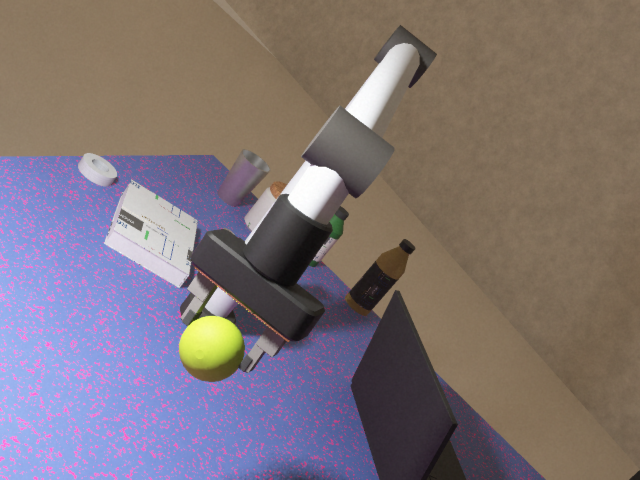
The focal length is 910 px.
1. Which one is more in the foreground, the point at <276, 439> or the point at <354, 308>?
the point at <276, 439>
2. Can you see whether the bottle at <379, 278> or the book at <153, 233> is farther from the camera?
the bottle
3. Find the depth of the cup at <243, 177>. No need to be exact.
6 ft
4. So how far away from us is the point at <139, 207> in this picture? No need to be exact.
5 ft
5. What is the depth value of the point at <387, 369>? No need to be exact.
5 ft
